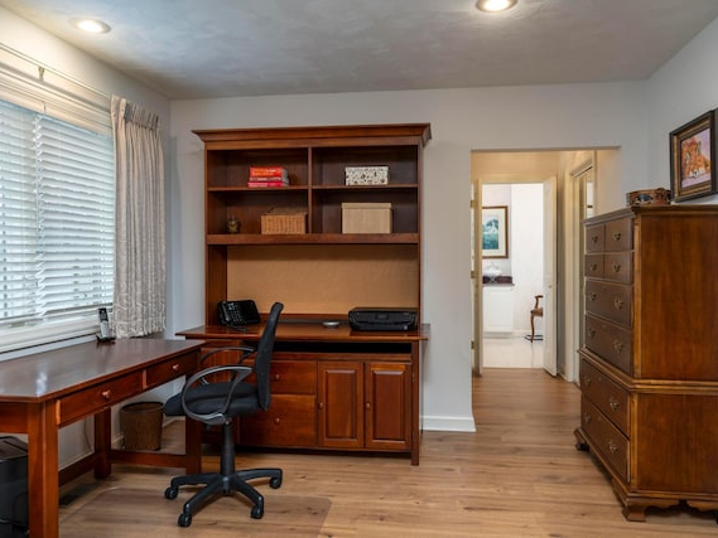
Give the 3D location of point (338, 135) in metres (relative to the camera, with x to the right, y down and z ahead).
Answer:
(-0.14, -0.91, 3.62)

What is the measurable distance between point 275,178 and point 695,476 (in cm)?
297

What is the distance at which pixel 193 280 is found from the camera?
4.18 metres

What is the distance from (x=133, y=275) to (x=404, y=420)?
198 cm

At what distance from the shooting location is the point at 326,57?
3.27 meters

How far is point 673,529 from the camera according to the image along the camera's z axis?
8.27 ft

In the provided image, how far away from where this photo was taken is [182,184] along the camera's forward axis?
4156mm

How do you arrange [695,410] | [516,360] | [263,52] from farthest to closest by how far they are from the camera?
1. [516,360]
2. [263,52]
3. [695,410]

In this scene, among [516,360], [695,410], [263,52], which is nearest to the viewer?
[695,410]

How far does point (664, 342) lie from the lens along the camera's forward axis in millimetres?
2601

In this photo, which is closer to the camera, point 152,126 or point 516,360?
point 152,126

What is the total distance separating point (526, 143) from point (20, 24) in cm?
317

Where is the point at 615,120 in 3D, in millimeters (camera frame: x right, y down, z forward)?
(1804, -1050, 3788)

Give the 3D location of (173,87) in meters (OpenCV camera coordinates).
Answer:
(-1.35, -1.32, 3.83)

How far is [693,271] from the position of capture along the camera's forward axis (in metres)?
2.59

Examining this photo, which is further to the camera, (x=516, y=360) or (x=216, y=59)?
(x=516, y=360)

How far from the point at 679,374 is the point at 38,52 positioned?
12.0 ft

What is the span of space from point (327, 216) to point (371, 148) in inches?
23.6

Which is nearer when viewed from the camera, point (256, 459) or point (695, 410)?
point (695, 410)

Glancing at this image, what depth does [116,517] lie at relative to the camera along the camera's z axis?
102 inches

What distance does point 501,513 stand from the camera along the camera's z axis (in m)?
2.66

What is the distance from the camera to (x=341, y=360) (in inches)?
131

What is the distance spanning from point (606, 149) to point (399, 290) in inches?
70.7
